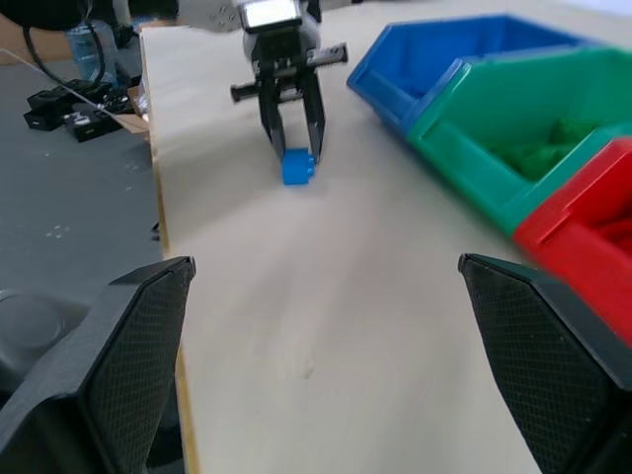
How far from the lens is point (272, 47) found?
0.298 meters

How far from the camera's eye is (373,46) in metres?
0.363

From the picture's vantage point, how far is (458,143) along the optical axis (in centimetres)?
25.7

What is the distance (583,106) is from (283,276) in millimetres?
284

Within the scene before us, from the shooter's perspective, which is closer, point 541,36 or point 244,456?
point 244,456

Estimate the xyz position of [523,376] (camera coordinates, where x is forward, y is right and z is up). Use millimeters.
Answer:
(75, 42, -28)

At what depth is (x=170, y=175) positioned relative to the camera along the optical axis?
0.310m

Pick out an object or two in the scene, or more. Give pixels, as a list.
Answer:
- grey floor [59, 207]

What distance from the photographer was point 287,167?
0.294m

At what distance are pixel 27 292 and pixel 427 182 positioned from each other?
0.364 meters

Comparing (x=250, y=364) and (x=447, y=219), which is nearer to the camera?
(x=250, y=364)

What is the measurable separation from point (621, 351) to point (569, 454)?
19 millimetres

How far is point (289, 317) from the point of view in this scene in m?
0.207

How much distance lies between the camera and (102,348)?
60mm

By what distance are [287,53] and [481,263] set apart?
262 millimetres

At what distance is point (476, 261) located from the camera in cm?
9.4

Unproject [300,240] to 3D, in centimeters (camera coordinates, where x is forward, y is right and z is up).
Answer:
(25.1, -0.6, -0.4)

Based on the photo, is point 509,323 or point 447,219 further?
point 447,219
